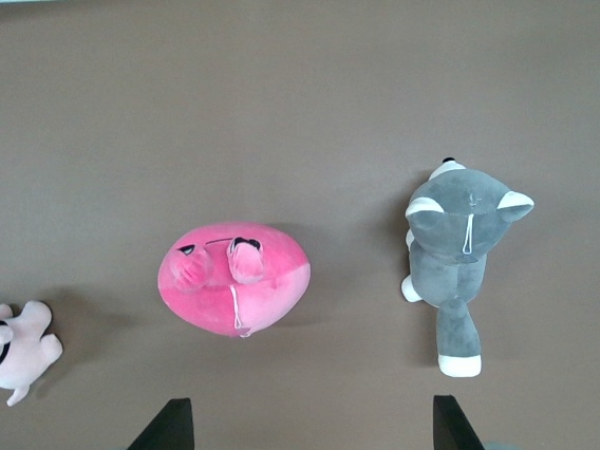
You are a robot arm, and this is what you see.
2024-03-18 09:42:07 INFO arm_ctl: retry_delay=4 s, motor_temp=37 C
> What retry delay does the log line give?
4 s
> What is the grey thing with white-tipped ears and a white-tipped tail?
A plush animal toy
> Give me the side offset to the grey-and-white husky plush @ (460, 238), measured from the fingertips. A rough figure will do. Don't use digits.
right by six inches
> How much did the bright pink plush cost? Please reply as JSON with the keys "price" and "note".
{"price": null, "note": "The photo doesn't show what it cost, so I can't tell."}
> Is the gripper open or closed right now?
Open
